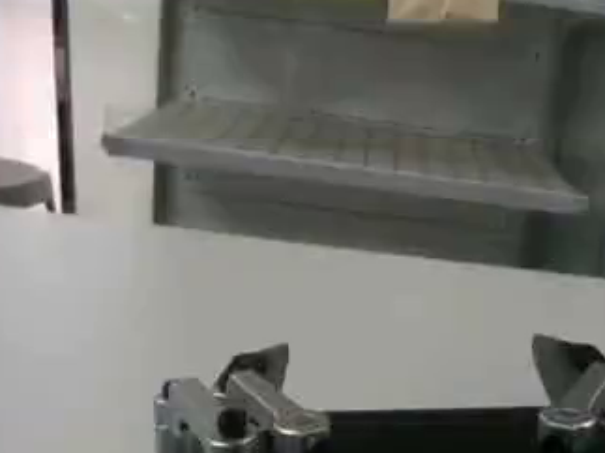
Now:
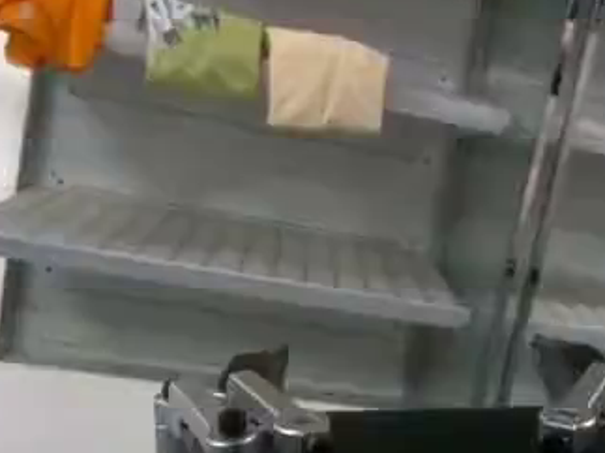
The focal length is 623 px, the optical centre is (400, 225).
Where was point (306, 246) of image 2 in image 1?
[423, 143]
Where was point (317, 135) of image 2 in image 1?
[432, 33]
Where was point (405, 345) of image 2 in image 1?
[520, 237]
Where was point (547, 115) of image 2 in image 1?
out of view
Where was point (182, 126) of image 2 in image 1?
[300, 33]
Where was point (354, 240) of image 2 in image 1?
[468, 137]
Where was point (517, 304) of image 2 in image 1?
out of view
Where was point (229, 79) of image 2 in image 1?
out of view
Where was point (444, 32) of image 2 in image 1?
out of view
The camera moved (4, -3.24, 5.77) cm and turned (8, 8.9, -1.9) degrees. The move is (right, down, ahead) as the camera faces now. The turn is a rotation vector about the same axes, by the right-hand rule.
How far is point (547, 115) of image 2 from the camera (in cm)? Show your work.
Match in image 1: out of view, so can't triangulate
Depth by eye: about 96.3 cm
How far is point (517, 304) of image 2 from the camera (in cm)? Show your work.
Match in image 1: out of view, so can't triangulate
Depth by eye: about 103.2 cm
